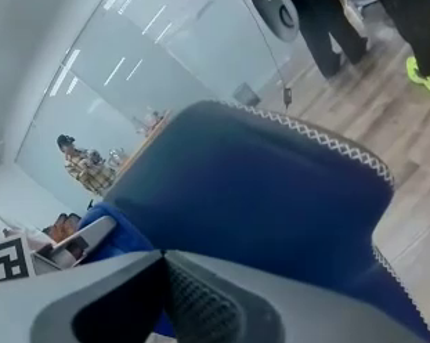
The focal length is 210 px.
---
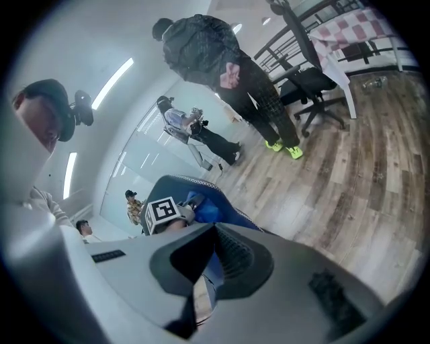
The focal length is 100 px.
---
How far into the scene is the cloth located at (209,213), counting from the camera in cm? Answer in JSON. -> {"estimate_cm": 31}
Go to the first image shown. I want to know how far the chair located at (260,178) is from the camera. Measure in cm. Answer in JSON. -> {"estimate_cm": 23}
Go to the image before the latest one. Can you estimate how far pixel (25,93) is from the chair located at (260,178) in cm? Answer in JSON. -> {"estimate_cm": 371}
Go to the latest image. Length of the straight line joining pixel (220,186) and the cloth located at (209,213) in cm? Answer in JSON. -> {"estimate_cm": 143}
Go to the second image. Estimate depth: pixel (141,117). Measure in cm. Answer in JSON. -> {"estimate_cm": 217}
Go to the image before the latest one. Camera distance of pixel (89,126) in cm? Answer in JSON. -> {"estimate_cm": 258}
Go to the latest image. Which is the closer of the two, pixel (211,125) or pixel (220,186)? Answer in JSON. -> {"estimate": "pixel (220,186)"}
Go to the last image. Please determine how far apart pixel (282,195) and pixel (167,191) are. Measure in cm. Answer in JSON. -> {"estimate_cm": 83}
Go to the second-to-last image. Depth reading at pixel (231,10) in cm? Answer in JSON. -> {"estimate_cm": 212}
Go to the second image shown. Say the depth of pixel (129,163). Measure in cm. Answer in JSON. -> {"estimate_cm": 228}
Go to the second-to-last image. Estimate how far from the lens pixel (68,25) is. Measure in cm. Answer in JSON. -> {"estimate_cm": 191}
